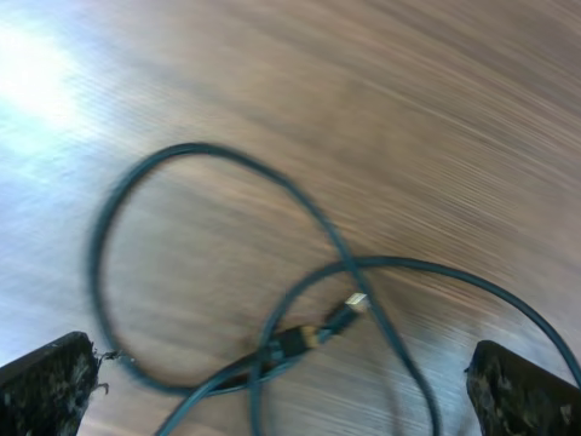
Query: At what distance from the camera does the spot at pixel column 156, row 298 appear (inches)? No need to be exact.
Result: approximately 8 in
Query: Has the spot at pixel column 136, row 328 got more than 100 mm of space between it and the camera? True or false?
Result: true
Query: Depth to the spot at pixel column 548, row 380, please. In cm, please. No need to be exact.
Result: approximately 7 cm
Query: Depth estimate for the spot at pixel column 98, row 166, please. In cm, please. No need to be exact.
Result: approximately 21 cm
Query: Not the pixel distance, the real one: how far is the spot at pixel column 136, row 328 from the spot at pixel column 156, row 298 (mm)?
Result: approximately 19 mm
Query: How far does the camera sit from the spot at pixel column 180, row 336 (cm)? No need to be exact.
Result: approximately 22 cm
